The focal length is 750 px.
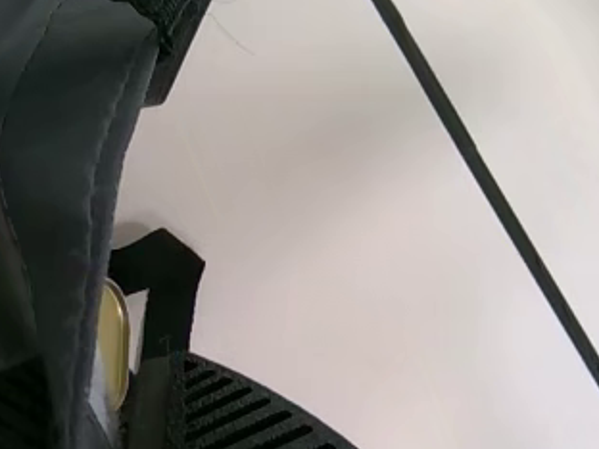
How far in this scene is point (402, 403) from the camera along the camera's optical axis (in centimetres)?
39.4

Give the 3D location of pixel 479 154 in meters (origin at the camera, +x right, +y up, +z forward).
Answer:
(0.110, 0.042, 0.502)

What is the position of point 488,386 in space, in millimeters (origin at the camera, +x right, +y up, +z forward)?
(105, -93, 438)

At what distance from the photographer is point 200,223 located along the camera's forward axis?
35.2 centimetres

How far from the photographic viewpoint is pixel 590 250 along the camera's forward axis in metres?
0.544

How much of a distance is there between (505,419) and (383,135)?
0.176 m

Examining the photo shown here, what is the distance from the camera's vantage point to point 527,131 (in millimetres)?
543

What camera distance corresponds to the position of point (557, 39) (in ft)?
1.985

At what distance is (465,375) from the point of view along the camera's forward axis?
42.9cm

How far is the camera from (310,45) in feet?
1.437

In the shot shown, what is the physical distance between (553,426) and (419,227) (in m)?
0.146

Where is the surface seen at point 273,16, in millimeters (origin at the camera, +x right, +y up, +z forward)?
(-16, 113, 428)

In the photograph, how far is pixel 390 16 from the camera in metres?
0.494

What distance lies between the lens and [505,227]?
0.494m

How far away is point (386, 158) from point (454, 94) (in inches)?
3.47
